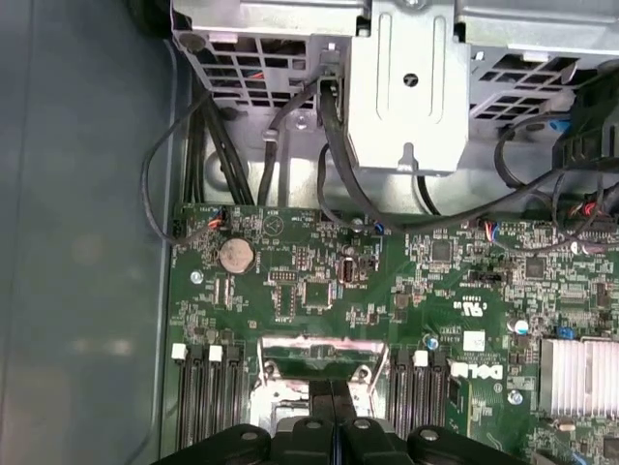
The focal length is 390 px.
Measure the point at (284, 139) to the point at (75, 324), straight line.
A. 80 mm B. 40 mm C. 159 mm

C

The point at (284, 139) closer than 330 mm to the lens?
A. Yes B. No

A

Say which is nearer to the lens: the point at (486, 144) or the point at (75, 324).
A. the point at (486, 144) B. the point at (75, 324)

B

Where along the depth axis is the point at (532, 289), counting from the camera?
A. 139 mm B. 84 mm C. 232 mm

C

